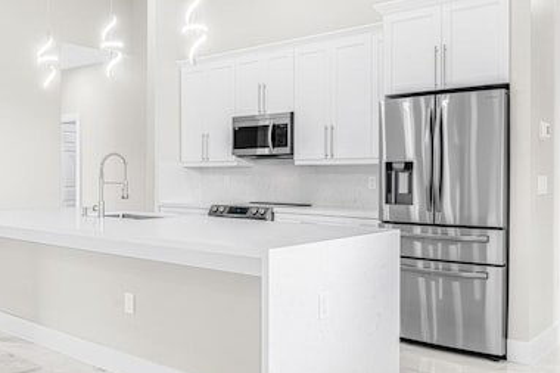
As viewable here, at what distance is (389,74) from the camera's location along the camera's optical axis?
4288mm

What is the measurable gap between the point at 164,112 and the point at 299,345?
13.3 feet

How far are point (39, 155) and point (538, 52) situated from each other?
493cm

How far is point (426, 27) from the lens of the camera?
4108 millimetres

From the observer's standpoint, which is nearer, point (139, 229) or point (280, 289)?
point (280, 289)

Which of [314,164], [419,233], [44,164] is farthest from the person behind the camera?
[44,164]

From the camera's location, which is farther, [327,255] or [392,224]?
[392,224]

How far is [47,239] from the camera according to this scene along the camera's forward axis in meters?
3.79

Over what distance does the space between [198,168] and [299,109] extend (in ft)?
5.46

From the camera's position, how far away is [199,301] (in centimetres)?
297

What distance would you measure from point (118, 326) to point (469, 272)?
2252 millimetres

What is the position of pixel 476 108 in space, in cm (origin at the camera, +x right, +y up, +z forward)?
(127, 50, 383)

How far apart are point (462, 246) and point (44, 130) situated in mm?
4576

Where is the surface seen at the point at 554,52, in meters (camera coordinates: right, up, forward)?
(1.96, 0.96, 4.27)

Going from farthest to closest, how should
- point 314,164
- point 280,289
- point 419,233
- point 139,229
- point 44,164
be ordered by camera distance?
point 44,164, point 314,164, point 419,233, point 139,229, point 280,289

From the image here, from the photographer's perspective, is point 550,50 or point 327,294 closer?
point 327,294

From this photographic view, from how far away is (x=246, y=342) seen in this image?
2766 millimetres

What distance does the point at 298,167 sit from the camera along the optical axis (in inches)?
221

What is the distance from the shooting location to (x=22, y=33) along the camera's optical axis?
6105mm

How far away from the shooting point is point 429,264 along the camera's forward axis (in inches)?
158

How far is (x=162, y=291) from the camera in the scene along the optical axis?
3.14 meters

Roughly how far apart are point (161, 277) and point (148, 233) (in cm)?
34

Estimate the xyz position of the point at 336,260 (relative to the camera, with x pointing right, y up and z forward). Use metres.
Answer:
(0.26, -0.34, 2.68)
